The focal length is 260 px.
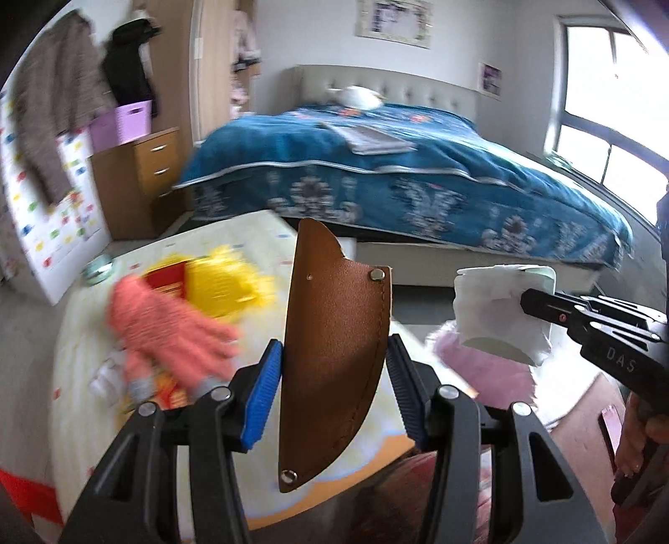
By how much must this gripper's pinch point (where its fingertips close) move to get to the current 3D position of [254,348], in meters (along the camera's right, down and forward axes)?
(-0.081, 0.032, 0.116)

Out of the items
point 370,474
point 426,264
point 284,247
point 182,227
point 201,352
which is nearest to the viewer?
point 370,474

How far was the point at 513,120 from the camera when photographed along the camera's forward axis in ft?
5.85

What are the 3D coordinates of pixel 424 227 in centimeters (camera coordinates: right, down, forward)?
(23.7, -14.5, 63.3)

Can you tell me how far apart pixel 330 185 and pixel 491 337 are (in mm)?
507

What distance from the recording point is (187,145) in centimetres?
121.0

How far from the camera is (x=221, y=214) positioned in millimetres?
619

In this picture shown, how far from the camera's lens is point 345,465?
16.4 centimetres

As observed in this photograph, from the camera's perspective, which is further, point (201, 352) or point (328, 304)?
point (201, 352)

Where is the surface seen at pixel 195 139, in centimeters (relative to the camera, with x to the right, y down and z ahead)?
(-83.2, -86.3, 121.2)

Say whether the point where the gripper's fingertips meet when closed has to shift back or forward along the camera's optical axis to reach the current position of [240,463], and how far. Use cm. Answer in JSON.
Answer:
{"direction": "forward", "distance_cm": 2.4}

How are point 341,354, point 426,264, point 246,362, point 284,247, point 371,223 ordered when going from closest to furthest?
point 341,354 → point 246,362 → point 284,247 → point 371,223 → point 426,264

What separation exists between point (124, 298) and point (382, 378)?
292mm

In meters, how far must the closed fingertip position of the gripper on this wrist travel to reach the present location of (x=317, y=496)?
0.13

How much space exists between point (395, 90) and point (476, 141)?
0.97 metres

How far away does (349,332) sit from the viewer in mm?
115

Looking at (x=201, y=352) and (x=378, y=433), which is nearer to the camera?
(x=378, y=433)

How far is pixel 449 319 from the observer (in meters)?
0.87

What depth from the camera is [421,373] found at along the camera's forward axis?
8.7cm

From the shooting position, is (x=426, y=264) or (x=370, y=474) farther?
(x=426, y=264)

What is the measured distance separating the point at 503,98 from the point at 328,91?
75.69 inches

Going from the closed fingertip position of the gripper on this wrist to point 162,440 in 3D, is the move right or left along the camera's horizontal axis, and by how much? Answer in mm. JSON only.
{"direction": "left", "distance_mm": 52}

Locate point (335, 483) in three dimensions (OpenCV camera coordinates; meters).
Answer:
(0.002, 0.154, 0.154)

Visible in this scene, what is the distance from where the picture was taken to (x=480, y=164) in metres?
0.52

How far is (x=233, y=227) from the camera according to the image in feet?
1.47

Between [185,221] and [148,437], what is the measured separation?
5.379 ft

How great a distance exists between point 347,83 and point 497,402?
2483 mm
